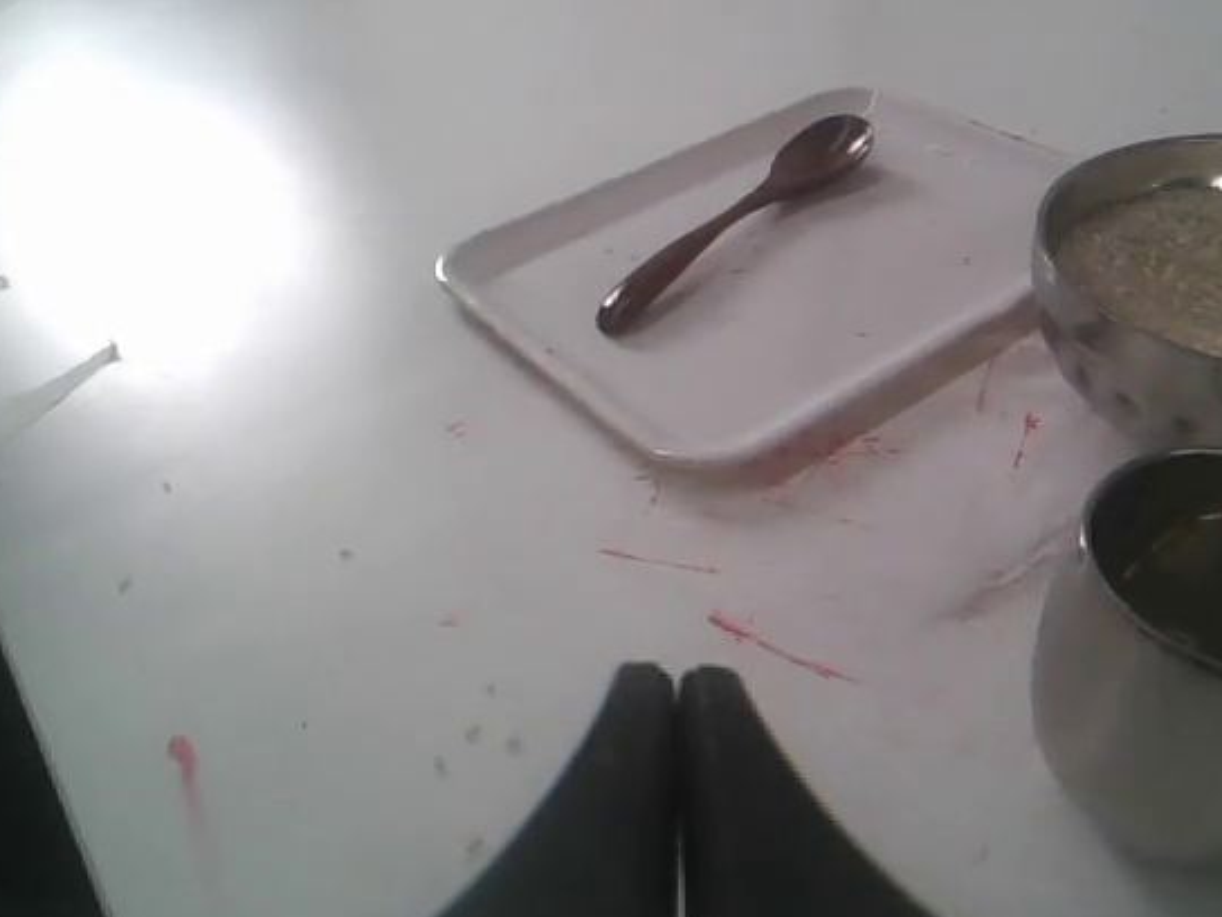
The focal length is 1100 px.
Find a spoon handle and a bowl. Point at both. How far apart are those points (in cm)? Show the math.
Spoon handle: pixel (625, 304), depth ≈ 43.1 cm
Bowl: pixel (1209, 659), depth ≈ 20.7 cm
Offset in the image plane ≈ 15.0 cm
Depth offset = 43.1 - 20.7 = 22.4 cm
Distance = √(offset in the image plane² + depth offset²) = √(15.0² + 22.4²) = 27.0 cm
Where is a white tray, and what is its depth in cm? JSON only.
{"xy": [830, 293], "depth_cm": 44.6}
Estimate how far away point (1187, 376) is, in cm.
30.2
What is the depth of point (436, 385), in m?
0.414
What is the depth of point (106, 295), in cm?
47.8
